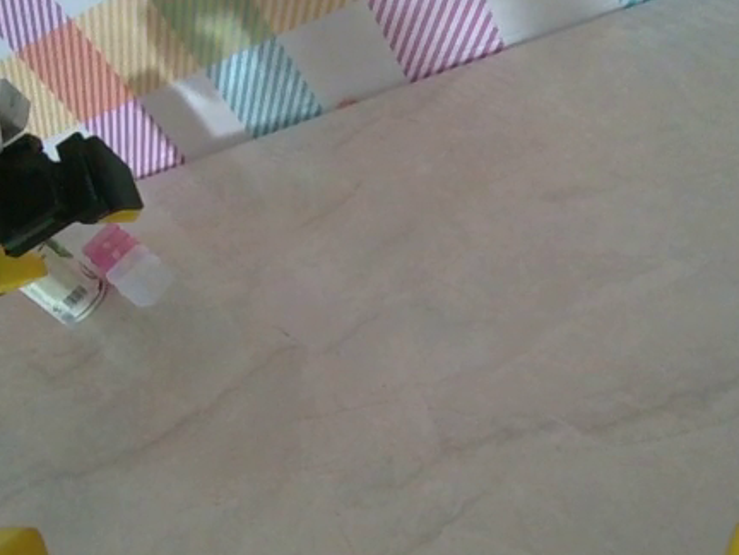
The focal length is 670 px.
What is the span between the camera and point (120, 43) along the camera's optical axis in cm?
62.1

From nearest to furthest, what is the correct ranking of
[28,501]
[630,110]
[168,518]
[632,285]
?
1. [632,285]
2. [168,518]
3. [630,110]
4. [28,501]

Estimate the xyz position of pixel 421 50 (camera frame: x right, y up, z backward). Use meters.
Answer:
(0.043, 0.184, -0.555)

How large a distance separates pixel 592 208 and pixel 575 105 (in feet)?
0.332

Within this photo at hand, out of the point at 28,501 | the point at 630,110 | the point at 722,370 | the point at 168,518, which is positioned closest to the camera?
the point at 722,370

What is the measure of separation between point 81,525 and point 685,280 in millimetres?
371

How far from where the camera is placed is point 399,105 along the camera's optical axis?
0.555 m

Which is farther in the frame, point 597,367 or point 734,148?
point 734,148

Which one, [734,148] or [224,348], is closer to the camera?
[734,148]

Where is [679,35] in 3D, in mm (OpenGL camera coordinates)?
(199, 155, -433)

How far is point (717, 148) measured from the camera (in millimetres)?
355

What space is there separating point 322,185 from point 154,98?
23.7 cm

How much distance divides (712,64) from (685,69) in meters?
0.015

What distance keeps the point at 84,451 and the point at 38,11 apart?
406 mm

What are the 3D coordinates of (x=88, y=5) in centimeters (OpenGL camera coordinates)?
(-24.7, 23.8, -59.9)

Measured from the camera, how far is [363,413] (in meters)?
0.355

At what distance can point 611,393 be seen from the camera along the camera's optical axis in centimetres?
29.1

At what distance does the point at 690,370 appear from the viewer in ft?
0.919

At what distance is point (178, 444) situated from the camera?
41.2cm

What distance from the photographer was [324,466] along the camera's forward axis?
343 mm

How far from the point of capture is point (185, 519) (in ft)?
1.202

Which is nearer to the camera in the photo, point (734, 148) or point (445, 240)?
point (734, 148)

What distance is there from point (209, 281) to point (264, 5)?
0.759ft
